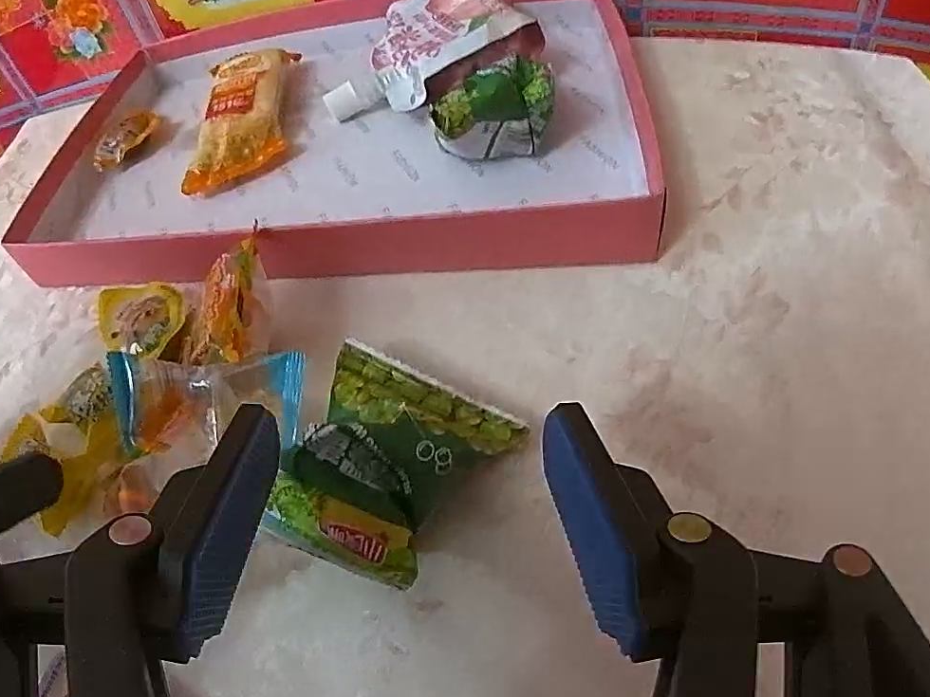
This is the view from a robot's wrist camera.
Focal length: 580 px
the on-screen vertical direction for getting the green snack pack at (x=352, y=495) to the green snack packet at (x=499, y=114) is up
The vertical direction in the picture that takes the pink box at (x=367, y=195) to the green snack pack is down.
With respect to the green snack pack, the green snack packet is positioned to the right in the frame.
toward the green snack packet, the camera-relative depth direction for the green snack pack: farther
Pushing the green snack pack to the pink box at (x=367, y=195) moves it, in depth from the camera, farther
